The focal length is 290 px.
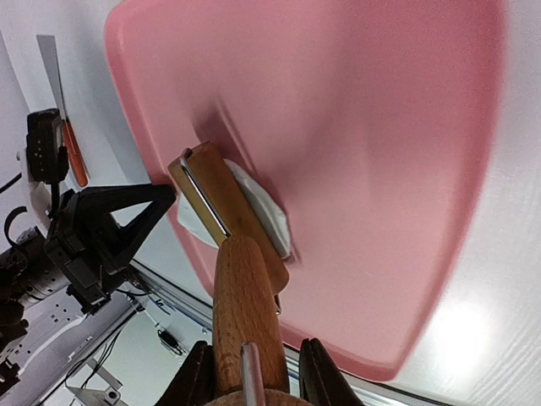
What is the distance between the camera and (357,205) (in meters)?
0.134

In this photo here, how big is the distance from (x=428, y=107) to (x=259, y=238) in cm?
11.2

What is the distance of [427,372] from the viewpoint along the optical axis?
186 millimetres

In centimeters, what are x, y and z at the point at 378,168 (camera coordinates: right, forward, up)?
(4.8, 11.6, 1.5)

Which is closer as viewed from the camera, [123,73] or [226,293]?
[226,293]

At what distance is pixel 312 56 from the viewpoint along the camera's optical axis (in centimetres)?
10.2

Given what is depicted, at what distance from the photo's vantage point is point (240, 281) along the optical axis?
4.44 inches

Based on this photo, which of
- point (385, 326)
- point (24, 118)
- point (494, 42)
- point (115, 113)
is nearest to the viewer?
point (494, 42)

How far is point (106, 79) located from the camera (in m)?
0.201

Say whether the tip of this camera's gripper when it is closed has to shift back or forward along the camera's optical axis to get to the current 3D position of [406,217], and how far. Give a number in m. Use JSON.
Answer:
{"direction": "forward", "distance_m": 0.027}

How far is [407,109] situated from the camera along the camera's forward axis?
94 mm

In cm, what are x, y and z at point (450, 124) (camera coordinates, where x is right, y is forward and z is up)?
(6.6, 8.6, 2.8)

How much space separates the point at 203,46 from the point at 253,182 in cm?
7.7

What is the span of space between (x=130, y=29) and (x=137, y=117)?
0.069 metres

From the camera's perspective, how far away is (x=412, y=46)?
0.079 meters

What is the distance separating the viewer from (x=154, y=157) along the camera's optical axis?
0.220 m

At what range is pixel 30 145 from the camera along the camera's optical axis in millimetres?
158

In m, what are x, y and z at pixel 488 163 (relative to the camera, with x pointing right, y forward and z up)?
(0.082, 0.085, 0.015)

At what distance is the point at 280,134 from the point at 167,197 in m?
0.133

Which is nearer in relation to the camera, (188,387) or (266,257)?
(188,387)

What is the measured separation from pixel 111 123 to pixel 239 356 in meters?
0.243

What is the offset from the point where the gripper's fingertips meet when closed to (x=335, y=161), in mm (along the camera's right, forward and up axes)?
(29, 33, 70)

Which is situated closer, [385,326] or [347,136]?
[347,136]

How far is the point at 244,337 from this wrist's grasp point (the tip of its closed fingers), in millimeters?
13

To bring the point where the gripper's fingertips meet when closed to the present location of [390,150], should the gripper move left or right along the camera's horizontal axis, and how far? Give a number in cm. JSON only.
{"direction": "right", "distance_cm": 4.8}

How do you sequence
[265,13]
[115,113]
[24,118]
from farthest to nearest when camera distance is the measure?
1. [24,118]
2. [115,113]
3. [265,13]

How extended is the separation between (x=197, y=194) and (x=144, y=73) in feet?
0.304
